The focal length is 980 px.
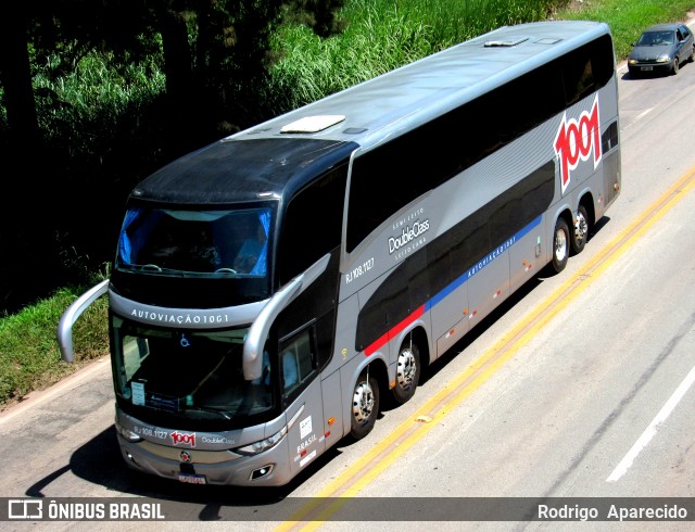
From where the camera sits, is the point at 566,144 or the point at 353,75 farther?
the point at 353,75

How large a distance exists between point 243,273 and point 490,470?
12.1ft

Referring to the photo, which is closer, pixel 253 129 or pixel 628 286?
pixel 253 129

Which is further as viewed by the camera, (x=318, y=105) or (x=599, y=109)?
(x=599, y=109)

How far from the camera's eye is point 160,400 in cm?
1077

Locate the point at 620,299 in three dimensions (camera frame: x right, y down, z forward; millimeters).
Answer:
(4379, 531, 15758)

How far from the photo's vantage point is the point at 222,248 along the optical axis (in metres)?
10.4

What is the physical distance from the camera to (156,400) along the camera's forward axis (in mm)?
10805

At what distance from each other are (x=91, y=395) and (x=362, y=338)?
15.6ft

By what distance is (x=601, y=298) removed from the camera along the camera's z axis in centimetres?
1589

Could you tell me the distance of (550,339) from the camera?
1466 centimetres

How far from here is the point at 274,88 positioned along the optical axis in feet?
82.9

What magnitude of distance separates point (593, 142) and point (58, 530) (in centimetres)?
1149

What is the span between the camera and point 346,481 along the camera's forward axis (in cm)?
1138

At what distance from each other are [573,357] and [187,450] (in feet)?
19.6

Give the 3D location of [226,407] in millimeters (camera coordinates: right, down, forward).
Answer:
(-1297, 1518, 10523)

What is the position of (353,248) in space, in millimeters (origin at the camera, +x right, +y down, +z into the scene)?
(71, -213, 11680)

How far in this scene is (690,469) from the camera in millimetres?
10938

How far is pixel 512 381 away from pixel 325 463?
3094 mm

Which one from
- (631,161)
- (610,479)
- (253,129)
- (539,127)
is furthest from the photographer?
(631,161)

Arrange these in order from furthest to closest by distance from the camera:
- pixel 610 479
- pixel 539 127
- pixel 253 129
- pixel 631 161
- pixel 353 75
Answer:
pixel 353 75, pixel 631 161, pixel 539 127, pixel 253 129, pixel 610 479

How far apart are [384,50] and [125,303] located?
19.3 meters

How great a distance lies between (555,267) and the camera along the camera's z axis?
17000mm
